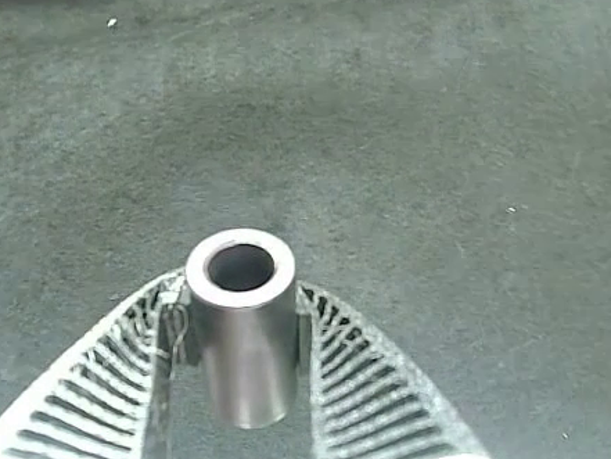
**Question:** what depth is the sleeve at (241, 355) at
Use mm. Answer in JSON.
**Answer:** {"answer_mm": 119}

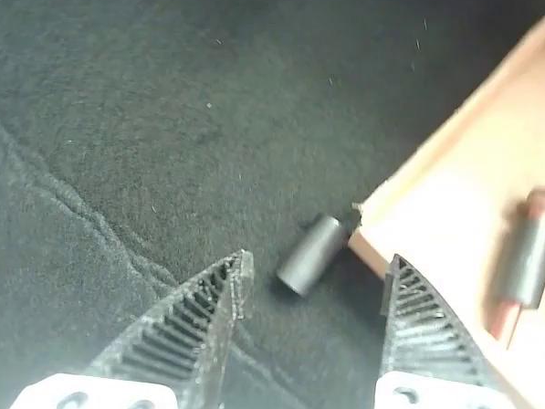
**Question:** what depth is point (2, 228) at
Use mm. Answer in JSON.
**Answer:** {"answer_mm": 203}

